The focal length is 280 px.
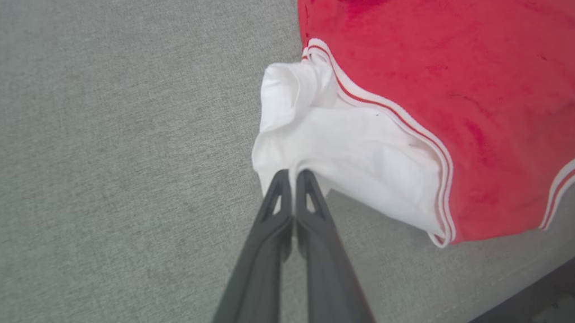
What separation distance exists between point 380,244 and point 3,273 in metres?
0.22

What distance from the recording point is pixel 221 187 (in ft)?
0.57

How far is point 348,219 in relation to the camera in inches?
6.65

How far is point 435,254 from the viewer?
16.5 centimetres

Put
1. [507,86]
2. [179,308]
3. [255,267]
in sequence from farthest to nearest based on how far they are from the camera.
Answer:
1. [507,86]
2. [179,308]
3. [255,267]

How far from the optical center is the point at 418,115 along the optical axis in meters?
0.17

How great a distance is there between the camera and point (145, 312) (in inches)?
6.19

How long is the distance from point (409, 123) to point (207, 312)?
0.17 m

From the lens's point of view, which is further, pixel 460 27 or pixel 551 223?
pixel 460 27

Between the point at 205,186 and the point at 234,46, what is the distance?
0.11 meters

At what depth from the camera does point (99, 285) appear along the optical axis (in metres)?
0.16

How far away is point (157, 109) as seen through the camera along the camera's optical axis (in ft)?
0.62

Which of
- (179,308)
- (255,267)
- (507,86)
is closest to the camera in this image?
(255,267)

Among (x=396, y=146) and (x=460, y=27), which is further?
(x=460, y=27)

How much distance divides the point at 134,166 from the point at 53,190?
51 mm

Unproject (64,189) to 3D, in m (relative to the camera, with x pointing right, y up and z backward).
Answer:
(-0.138, -0.017, -0.176)

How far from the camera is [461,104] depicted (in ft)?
0.59

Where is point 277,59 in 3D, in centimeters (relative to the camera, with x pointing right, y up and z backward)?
(-0.7, 7.4, -20.0)

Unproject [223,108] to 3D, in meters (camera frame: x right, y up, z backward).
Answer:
(-0.043, 0.036, -0.188)

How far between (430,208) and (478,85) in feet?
0.35

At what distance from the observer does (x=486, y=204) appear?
15.7cm

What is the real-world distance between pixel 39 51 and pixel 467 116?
1.048 ft

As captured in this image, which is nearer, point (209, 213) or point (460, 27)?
point (209, 213)
